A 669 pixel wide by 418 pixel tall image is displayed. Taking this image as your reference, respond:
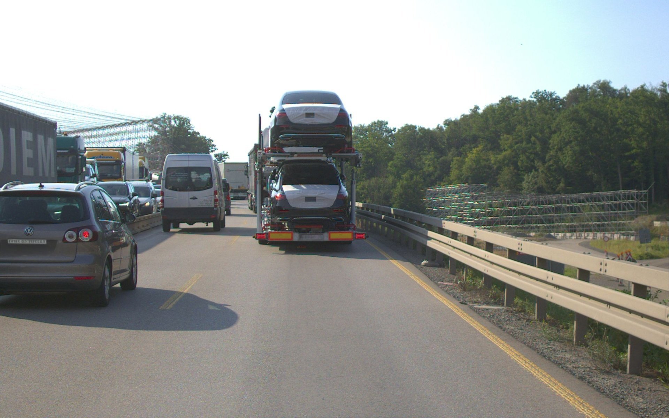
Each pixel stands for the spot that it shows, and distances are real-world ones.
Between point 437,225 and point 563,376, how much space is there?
1640 cm

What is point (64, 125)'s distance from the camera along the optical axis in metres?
46.0

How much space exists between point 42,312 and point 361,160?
661 inches

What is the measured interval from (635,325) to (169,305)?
7351 millimetres

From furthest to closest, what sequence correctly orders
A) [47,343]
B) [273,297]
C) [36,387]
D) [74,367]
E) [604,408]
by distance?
1. [273,297]
2. [47,343]
3. [74,367]
4. [36,387]
5. [604,408]

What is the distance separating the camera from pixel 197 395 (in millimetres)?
8844

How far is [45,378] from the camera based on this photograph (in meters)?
9.62

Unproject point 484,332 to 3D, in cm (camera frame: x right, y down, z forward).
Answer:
(166, 138, 1301)

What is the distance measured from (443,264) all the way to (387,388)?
1483 centimetres

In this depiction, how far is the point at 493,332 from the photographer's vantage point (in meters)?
13.0

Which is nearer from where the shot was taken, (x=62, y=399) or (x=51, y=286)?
(x=62, y=399)

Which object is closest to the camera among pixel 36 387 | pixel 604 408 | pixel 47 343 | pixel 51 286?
pixel 604 408

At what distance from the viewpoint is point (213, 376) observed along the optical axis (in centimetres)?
977

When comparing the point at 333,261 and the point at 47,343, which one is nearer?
the point at 47,343

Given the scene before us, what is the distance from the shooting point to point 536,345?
483 inches

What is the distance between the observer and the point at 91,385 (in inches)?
366

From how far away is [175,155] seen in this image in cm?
3937

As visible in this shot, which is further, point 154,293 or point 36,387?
point 154,293

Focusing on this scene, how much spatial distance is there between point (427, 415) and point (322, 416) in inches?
28.4

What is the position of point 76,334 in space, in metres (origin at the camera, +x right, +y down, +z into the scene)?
(-2.69, 1.35, 12.54)

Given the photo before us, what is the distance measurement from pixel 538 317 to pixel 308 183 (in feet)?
41.0

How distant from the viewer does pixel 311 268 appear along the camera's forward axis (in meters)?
22.3

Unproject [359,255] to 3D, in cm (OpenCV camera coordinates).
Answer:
(59, 112, 2645)
